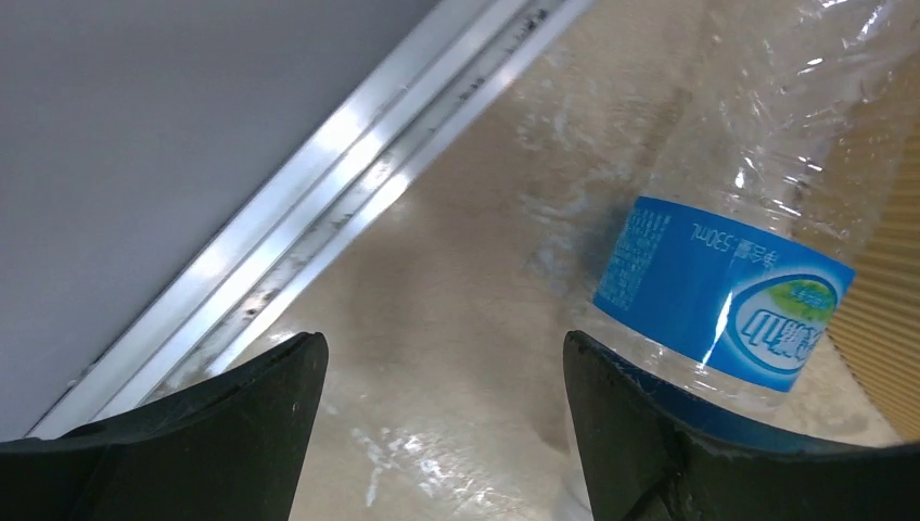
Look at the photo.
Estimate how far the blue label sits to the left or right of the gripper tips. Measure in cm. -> 8 right
